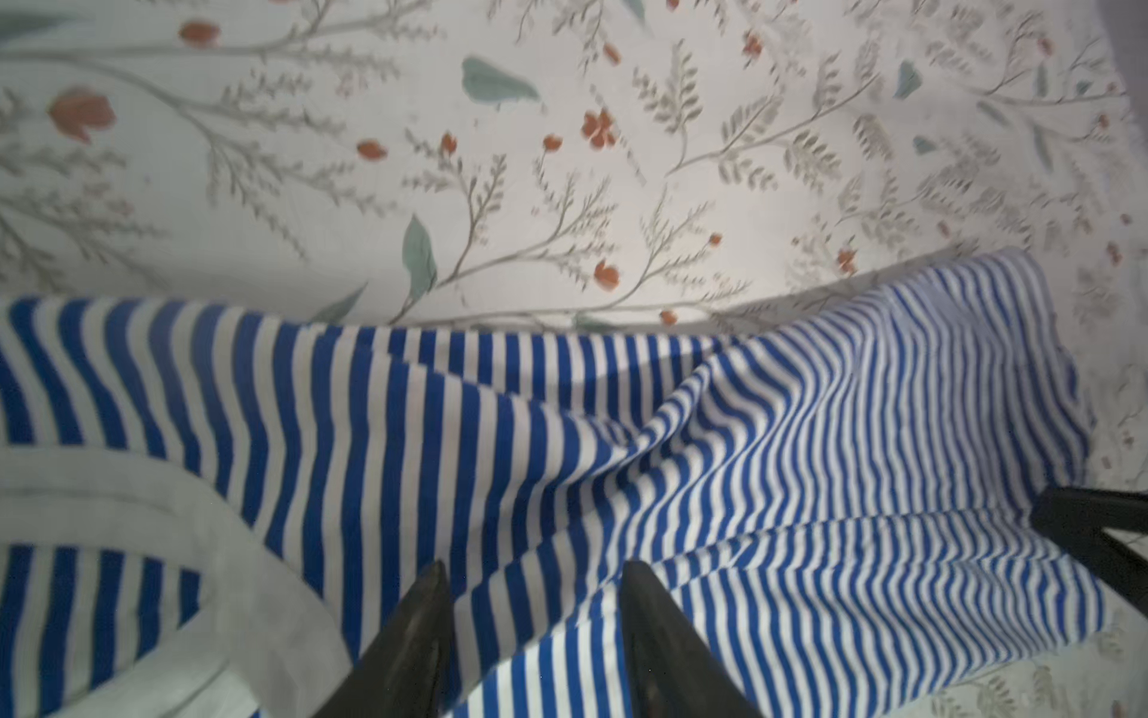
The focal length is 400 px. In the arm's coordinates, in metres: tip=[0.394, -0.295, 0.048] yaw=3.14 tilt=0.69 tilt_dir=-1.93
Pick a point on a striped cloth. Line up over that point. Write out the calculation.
Striped cloth: pixel (819, 467)
Going straight down, the gripper lands at: (509, 546)
Offset right in the picture ≈ 0.128 m
Offset up in the picture ≈ 0.018 m
Picture right, in the arm's axes = (cos(yaw), sin(yaw)) = (cos(3.14), sin(3.14)) = (-1.000, 0.002)
Picture up, in the arm's axes = (-sin(yaw), cos(yaw)) = (-0.002, -1.000)
Move = offset right × picture right + offset up × picture up = 0.128 × (-1.000, 0.002) + 0.018 × (-0.002, -1.000) = (-0.128, -0.018) m
Goal = tip + move = (0.394, -0.295) + (-0.128, -0.018) = (0.266, -0.313) m
Distance to move = √((-0.128)² + (-0.018)²) = 0.129 m
Lined up already (within 0.02 m)? 0.129 ≥ 0.02, so no
